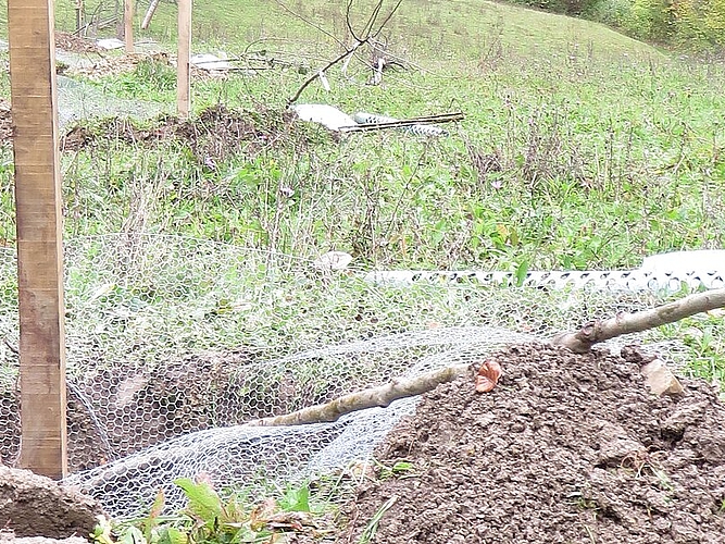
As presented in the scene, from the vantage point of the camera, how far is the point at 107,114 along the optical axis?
7081mm

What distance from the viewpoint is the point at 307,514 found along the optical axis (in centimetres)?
182

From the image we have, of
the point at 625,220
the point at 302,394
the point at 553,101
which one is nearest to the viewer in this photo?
the point at 302,394

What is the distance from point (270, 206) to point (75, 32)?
12.4 meters

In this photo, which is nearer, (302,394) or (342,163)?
(302,394)

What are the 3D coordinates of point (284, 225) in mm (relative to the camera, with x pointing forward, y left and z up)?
(4436, 418, 247)

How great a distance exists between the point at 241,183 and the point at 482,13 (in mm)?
20553

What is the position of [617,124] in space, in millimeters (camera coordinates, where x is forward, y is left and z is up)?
(8006, -2477, 1428)

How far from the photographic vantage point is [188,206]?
488 cm

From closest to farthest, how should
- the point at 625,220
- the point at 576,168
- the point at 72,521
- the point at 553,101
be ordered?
the point at 72,521, the point at 625,220, the point at 576,168, the point at 553,101

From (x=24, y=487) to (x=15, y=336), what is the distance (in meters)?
1.34

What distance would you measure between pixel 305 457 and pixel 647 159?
4987 millimetres

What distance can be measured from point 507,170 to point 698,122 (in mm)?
3140

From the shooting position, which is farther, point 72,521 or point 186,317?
point 186,317

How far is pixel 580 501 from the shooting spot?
4.96ft

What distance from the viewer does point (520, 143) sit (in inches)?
254

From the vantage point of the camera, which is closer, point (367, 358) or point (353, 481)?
point (353, 481)

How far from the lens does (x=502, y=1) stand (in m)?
30.3

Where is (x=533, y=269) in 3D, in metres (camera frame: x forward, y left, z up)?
(3.99, -0.82, 0.01)

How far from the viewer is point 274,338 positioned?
116 inches

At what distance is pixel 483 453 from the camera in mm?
1672

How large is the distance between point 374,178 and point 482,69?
8.47 m

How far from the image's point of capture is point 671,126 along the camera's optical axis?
774 centimetres
